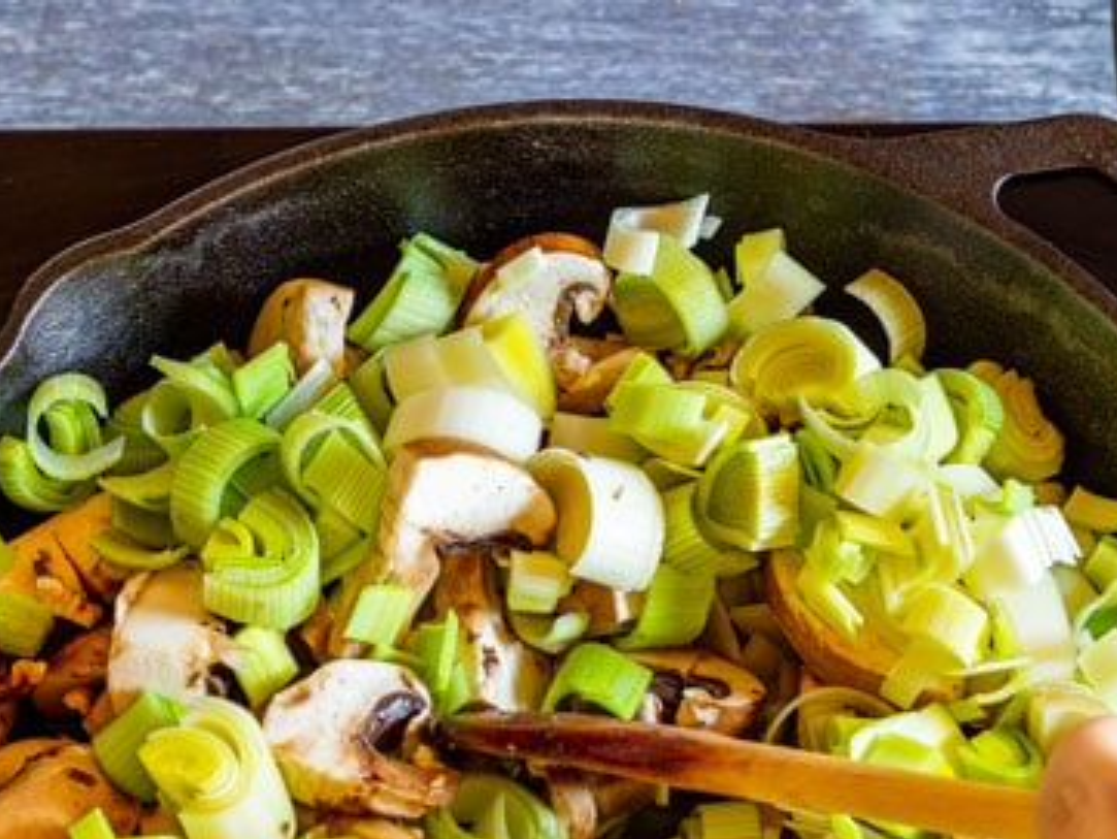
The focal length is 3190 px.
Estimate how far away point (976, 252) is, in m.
0.664
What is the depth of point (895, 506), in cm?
64.7
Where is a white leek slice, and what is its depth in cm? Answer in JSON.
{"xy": [468, 419], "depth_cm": 64.8}
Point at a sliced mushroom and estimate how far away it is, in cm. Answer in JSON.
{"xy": [444, 518], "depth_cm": 64.4}
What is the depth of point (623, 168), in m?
0.681
